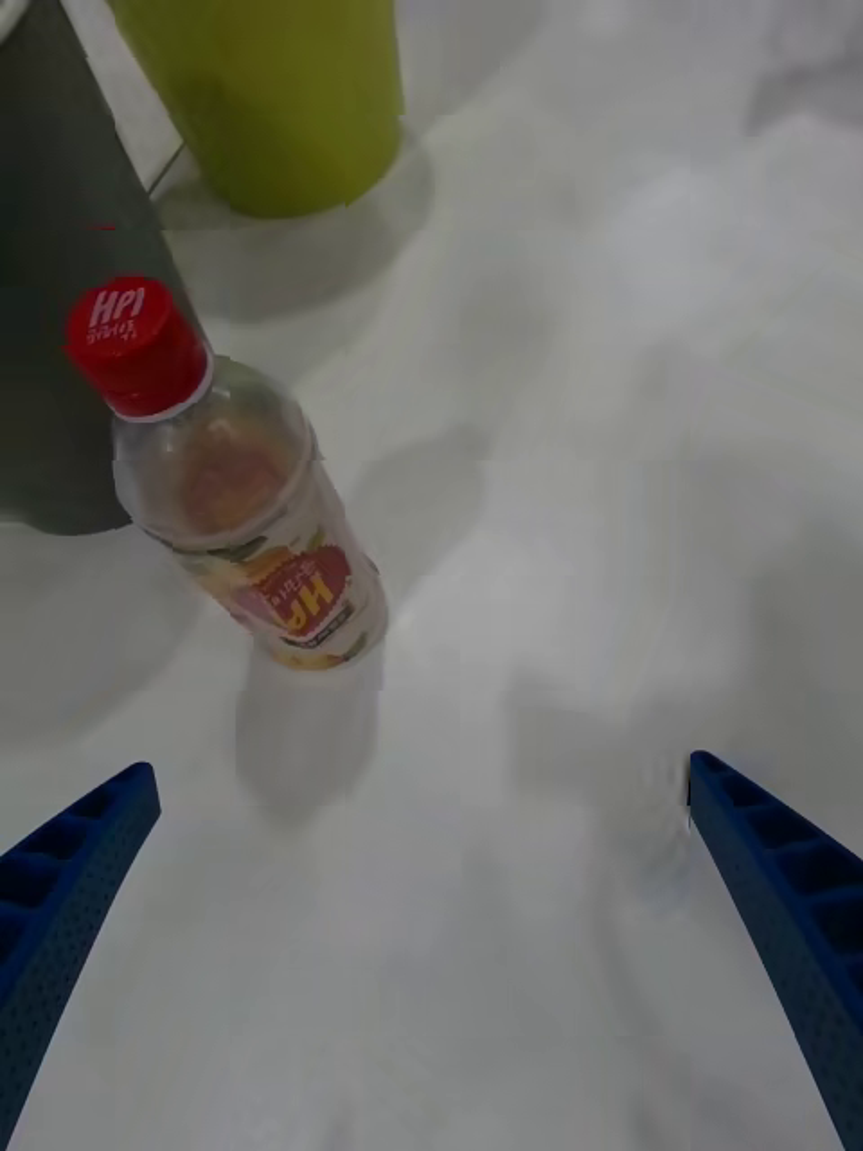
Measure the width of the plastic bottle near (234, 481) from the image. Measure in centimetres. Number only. 6.2
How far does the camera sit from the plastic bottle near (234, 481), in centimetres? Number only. 21.8
